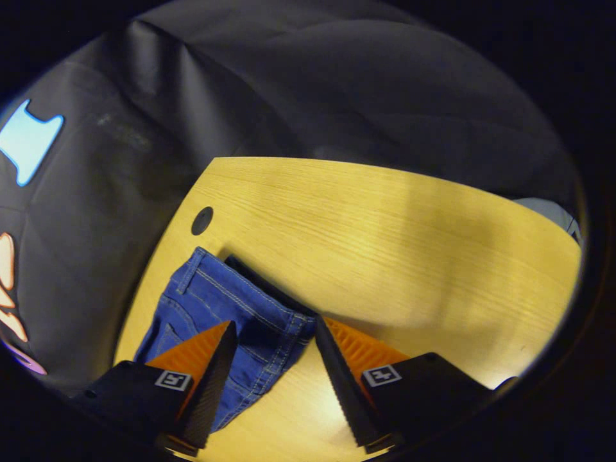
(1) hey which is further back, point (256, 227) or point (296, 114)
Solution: point (296, 114)
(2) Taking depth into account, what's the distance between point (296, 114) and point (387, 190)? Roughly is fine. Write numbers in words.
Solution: four hundred twenty-three millimetres
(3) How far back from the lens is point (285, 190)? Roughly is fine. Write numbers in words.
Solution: two hundred sixty-three millimetres
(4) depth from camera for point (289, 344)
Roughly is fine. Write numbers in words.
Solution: one hundred forty-seven millimetres
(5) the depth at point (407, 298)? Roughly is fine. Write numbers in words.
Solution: one hundred forty-one millimetres
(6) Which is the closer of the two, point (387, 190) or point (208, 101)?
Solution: point (387, 190)
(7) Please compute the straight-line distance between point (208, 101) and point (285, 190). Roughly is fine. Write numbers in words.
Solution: three hundred eighty-two millimetres
